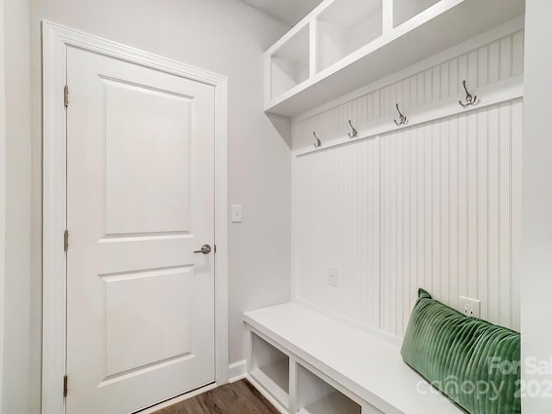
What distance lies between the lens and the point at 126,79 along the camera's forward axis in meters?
1.53

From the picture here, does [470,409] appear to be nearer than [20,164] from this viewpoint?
Yes

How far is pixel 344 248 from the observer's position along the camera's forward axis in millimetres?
1831

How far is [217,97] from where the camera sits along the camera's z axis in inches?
72.9

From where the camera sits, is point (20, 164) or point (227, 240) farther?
point (227, 240)

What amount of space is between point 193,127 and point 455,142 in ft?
4.89

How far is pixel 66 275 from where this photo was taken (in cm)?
137

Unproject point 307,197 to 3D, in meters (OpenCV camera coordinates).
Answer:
(0.25, -0.08, 2.12)

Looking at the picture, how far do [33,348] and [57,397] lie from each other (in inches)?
11.2

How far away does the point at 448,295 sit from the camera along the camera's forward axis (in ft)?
4.33

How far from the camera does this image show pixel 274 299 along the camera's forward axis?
2133mm

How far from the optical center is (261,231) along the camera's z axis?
6.78 feet

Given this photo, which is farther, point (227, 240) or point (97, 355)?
point (227, 240)

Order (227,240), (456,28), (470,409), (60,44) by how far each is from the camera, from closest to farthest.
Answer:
(470,409) → (456,28) → (60,44) → (227,240)

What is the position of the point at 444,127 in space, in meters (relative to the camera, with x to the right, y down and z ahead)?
(0.83, -0.40, 1.33)

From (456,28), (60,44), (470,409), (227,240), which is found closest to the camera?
(470,409)

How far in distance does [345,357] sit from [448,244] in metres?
0.77

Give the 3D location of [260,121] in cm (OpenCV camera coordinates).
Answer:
(-12, -66, 206)

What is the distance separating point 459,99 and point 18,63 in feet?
6.37

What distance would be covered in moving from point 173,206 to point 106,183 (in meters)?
0.38

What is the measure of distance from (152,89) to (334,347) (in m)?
1.84

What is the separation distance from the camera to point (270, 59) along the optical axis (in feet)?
6.68

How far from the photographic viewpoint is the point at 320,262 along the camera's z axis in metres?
2.00
